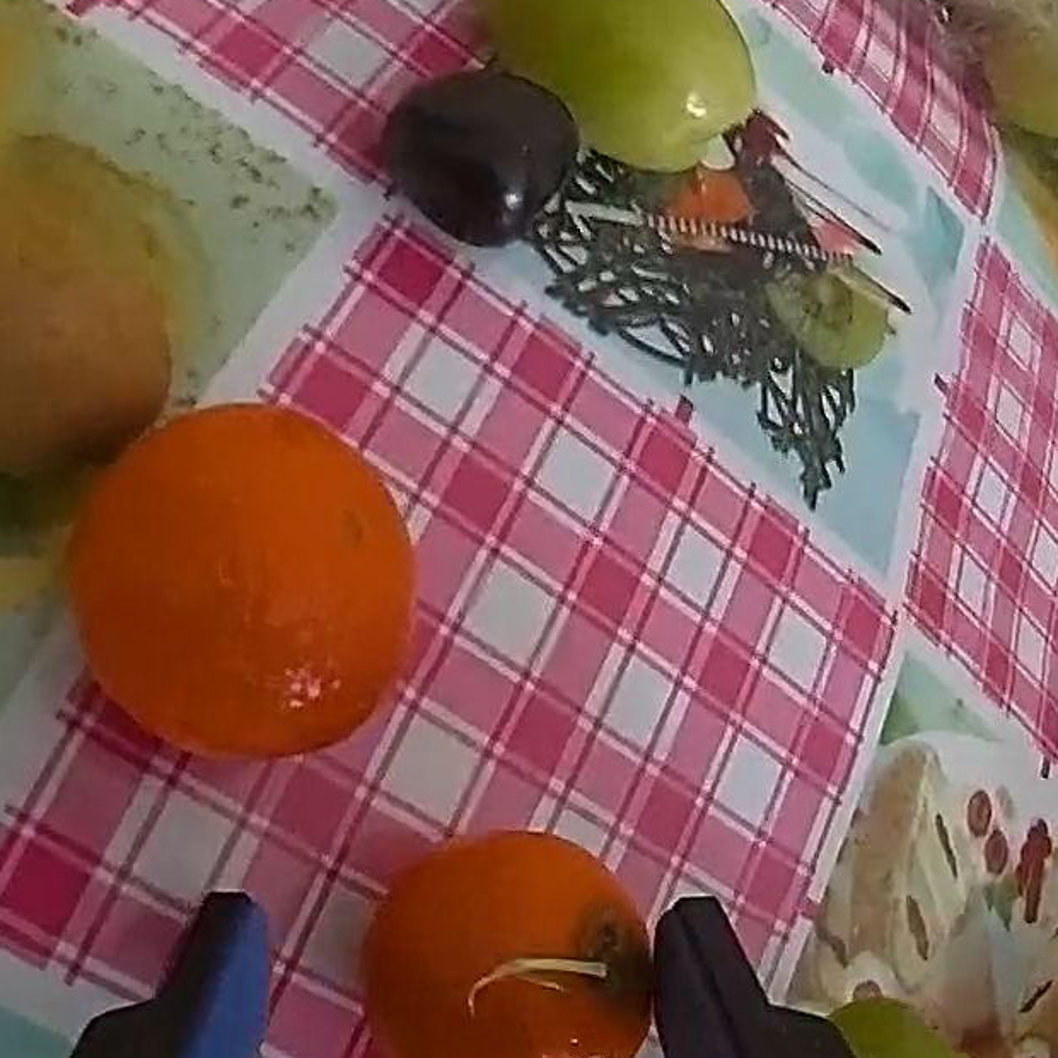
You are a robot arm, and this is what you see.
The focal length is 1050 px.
- In an unmirrored copy of the camera image, which side of the green fruit at (608, 23) would the orange at (239, 562) appear on: right or left?
- Left.
- Scanning the image like a line of English text, which would you come to first, the orange at (239, 562) or the green fruit at (608, 23)?
- The orange.
